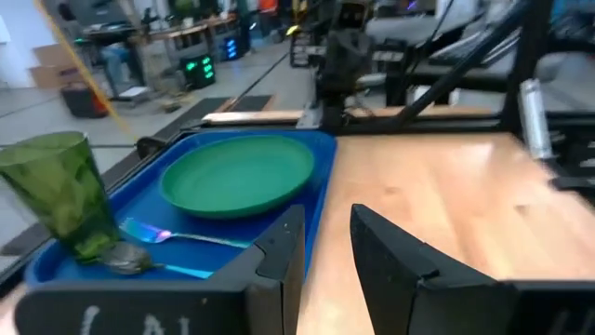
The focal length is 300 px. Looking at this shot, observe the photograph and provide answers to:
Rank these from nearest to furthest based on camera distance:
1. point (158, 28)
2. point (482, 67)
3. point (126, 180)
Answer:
1. point (126, 180)
2. point (482, 67)
3. point (158, 28)

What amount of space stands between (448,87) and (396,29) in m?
0.536

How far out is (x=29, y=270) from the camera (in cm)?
36.5

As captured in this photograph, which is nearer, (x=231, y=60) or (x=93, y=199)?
(x=93, y=199)

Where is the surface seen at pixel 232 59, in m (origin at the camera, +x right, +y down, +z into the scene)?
(-1.284, -2.133, 5.738)

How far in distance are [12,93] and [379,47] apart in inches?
274.26

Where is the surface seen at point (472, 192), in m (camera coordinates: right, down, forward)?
(0.265, 0.033, 0.459)

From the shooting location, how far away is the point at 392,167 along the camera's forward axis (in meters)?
0.547

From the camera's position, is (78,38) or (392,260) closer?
(392,260)

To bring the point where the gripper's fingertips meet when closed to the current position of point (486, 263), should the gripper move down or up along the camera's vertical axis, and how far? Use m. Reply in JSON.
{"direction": "down", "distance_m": 0.086}

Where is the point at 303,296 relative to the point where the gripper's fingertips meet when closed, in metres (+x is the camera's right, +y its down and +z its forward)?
(-0.006, 0.116, 0.214)

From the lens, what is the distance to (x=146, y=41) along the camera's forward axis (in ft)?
14.611

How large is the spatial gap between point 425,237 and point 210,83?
5.162 meters

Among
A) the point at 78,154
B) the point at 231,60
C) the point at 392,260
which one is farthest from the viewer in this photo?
the point at 231,60

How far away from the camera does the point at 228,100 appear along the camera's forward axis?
3960 mm

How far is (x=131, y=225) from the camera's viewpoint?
0.447m

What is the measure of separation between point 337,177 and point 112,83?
5.090 metres

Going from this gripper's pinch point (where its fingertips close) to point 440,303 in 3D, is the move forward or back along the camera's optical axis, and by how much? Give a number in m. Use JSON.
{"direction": "back", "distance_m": 0.060}

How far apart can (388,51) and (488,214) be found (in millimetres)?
283

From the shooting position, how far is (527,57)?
542 millimetres

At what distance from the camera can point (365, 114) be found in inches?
27.96

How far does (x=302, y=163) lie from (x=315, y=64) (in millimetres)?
167

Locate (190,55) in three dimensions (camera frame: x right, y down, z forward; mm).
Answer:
(-1787, -1874, 4867)

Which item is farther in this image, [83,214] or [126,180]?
[126,180]

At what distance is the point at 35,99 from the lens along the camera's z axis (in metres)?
4.989

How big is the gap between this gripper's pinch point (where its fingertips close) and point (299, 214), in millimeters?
18

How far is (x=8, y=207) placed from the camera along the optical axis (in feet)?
7.492
